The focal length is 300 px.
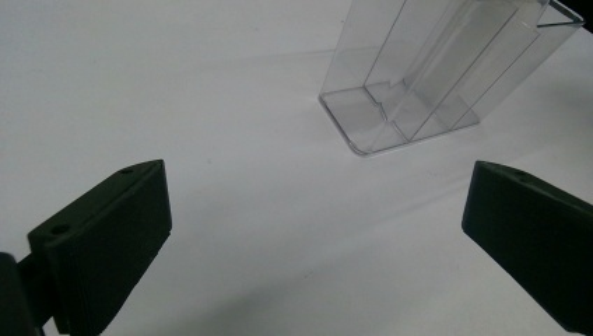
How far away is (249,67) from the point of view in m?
0.221

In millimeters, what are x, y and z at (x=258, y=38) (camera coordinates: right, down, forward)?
(-31, -105, 244)

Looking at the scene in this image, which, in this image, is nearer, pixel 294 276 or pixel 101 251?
pixel 101 251

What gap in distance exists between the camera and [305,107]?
211mm

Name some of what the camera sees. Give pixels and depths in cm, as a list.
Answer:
- box [435,77]: 15.2 cm

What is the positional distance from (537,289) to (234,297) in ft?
0.352

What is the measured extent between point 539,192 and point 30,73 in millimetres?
245

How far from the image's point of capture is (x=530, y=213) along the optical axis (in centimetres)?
7.3

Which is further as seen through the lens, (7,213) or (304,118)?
(304,118)

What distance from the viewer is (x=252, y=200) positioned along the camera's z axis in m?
0.160

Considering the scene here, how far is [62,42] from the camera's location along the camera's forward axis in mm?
195

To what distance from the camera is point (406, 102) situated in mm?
162

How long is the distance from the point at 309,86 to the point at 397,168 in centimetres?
8.7

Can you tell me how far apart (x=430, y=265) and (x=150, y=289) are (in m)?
0.137

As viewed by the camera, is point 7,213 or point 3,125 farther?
point 3,125

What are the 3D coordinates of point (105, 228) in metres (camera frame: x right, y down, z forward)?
(-0.039, 0.012, 0.062)

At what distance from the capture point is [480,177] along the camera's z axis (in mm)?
87

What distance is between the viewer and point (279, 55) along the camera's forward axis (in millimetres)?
238
